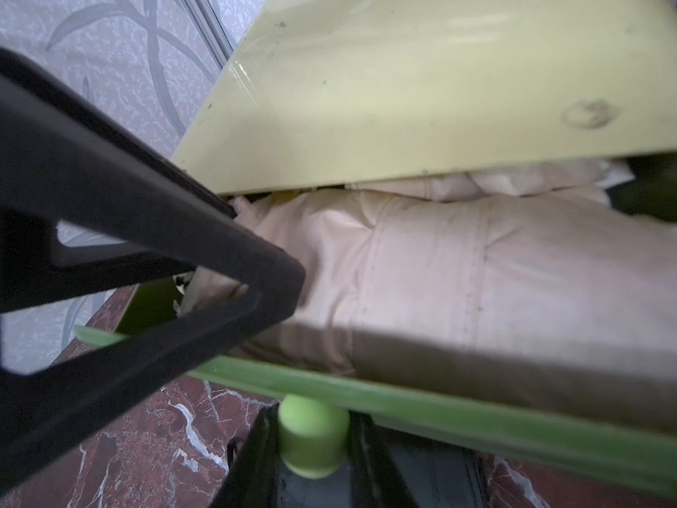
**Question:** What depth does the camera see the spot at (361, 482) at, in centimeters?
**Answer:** approx. 6.8 cm

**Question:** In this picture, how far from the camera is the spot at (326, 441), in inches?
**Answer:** approx. 3.0 in

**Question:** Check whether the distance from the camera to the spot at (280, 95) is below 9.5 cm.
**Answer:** nope

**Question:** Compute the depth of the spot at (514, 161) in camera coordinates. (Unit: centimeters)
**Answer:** approx. 7.8 cm

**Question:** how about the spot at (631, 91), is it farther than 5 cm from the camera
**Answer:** yep

